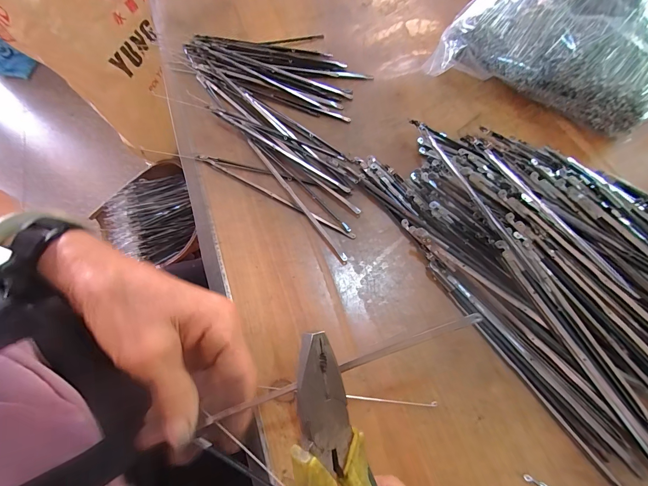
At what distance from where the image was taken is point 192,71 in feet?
1.22

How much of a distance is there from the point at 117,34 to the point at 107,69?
74 mm

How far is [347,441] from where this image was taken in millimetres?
135

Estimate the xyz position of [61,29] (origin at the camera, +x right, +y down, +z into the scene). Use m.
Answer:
(-0.476, -0.388, 0.563)

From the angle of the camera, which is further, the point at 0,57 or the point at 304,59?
the point at 0,57

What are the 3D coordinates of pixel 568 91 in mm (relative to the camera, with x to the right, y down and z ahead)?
(242, -150, 306)

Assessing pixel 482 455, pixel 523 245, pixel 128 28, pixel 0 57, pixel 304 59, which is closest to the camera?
pixel 482 455

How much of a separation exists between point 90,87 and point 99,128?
53.0cm

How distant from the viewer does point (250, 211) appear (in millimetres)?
304

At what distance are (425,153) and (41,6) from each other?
0.69m

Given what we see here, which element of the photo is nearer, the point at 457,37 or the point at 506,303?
the point at 506,303

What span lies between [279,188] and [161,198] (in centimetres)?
72.1

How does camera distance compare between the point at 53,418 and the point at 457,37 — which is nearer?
the point at 53,418

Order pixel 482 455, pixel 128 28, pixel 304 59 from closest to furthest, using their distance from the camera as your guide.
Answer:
pixel 482 455 → pixel 304 59 → pixel 128 28

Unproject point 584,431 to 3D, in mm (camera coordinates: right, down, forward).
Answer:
(182, 131, 216)

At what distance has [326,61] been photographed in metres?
0.37

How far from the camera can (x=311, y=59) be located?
367 mm

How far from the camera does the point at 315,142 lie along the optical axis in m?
0.33

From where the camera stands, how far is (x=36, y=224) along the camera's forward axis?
0.20 m

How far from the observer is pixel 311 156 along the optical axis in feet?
1.03

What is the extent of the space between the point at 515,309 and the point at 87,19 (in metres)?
0.84

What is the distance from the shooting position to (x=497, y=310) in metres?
0.24

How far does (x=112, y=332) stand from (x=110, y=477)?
0.510 ft
